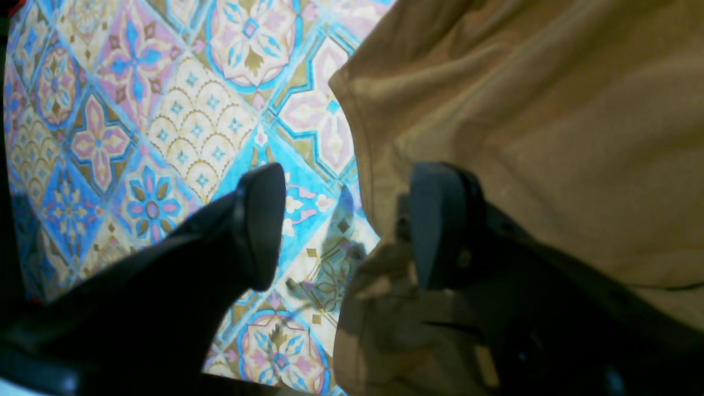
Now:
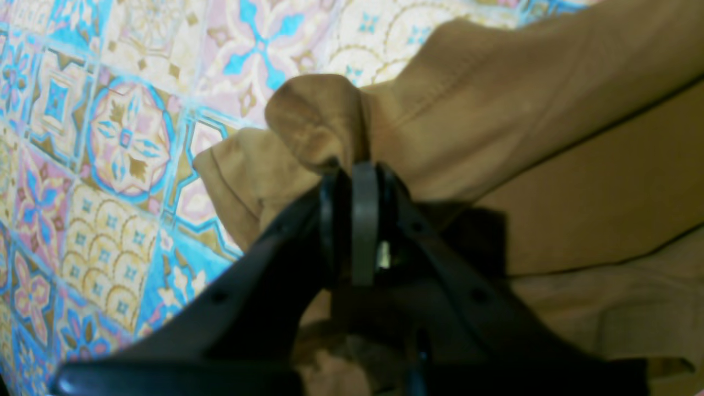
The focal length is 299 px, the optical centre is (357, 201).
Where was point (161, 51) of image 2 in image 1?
out of view
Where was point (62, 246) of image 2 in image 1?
[155, 108]
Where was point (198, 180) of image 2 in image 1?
[310, 92]
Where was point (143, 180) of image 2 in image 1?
[255, 74]
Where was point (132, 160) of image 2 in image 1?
[250, 52]
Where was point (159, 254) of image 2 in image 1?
[251, 146]
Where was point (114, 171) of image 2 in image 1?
[230, 56]
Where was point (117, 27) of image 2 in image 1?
out of view
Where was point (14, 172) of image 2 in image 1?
[120, 21]
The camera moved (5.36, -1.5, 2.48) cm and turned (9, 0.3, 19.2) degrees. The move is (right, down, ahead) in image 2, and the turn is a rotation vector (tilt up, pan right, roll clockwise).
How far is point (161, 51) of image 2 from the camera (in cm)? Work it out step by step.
In image 1: out of view, so can't triangulate
Estimated depth ~ 20.2 cm
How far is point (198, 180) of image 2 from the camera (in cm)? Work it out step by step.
In image 1: (310, 92)
Lens distortion: small
Without the rotation = (310, 92) rotated by (-9, -0.3, -19.2) degrees = (286, 162)
Parallax in x = 286 - 198 = 88 px
Pixels from centre = 286 - 357 = -71 px
Depth = (focal length * move right - pixels from centre * move ahead) / parallax = (299 * 5.36 - (-71) * 2.48) / 88 = (1602.64 - (-176.08)) / 88 = 1778.72 / 88 = 20.2 cm
